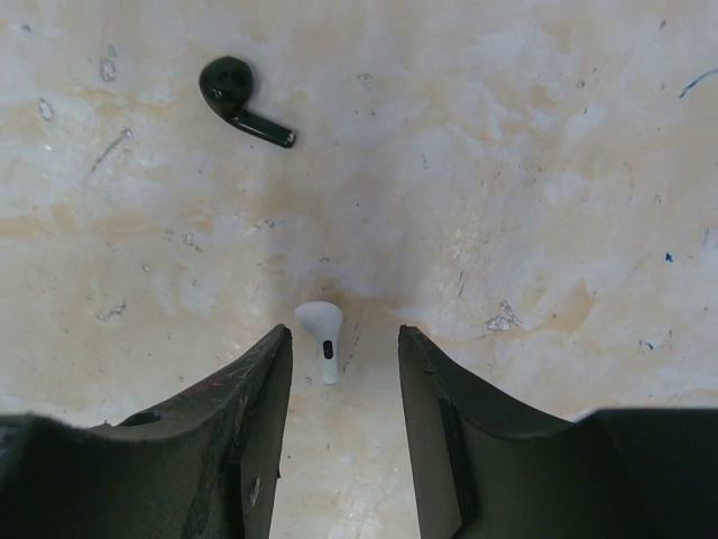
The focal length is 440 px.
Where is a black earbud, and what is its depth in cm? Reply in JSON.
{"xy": [241, 100], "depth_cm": 13.2}
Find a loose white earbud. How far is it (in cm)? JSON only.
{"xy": [322, 340], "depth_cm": 15.9}
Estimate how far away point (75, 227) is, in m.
0.148
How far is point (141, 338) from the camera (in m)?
0.160
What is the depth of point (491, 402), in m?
0.082
